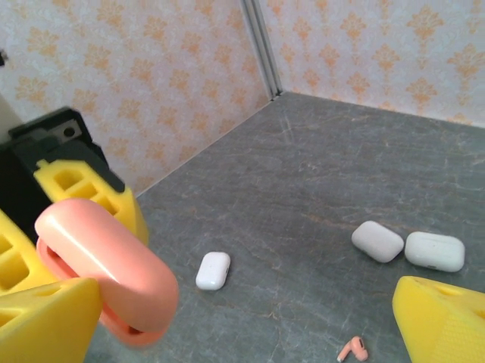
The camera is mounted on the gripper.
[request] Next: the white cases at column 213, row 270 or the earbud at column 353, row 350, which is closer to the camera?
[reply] the earbud
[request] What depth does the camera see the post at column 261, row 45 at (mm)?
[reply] 819 mm
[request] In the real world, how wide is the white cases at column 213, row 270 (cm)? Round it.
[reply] 4 cm
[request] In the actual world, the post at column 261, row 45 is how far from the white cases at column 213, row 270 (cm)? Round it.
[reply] 64 cm
